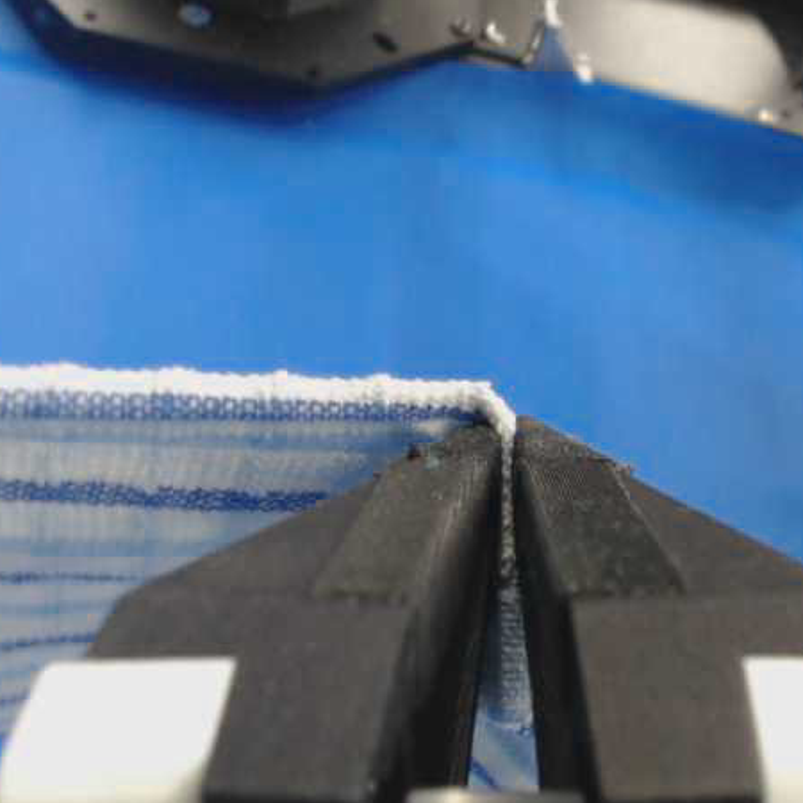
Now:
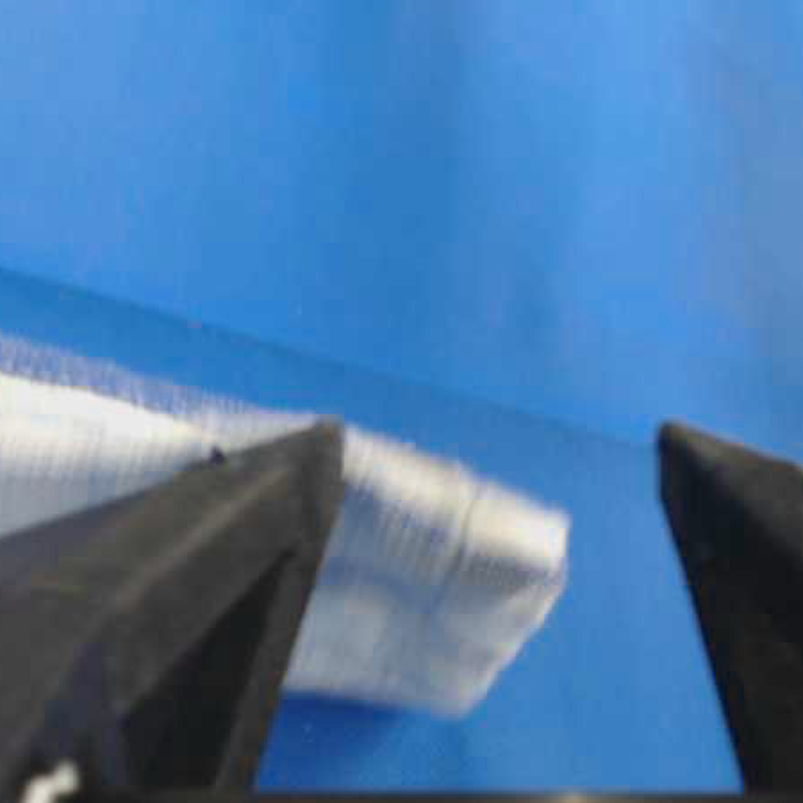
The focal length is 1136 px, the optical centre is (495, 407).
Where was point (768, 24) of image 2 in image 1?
[763, 313]
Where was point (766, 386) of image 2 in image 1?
hidden
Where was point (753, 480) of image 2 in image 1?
on the gripper
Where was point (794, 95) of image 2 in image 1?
[798, 395]
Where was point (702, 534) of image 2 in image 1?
on the gripper
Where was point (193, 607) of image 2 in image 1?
on the gripper
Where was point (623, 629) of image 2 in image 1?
out of view
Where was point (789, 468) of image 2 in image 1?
on the gripper
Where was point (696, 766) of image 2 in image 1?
out of view
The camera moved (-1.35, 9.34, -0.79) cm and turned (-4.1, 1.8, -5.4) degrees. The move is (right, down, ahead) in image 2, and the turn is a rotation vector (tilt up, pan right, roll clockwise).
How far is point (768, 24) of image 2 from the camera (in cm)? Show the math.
Match in image 1: (763, 313)
Lens distortion: small
With the camera's turn undone = (763, 313) rotated by (4.1, -1.8, 5.4) degrees = (739, 256)
Disparity in y = 256 - 24 = 232 px
Pixels from centre = 256 - 407 = -151 px
Depth = (focal length × move down - pixels from centre × move ahead) / disparity = (1136 × 9.34 - (-151) × (-0.79)) / 232 = (10610.24 - 119.29) / 232 = 10490.95 / 232 = 45.2 cm
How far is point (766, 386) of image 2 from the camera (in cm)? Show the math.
Match in image 1: hidden, so can't triangulate
Depth ≈ 33.3 cm
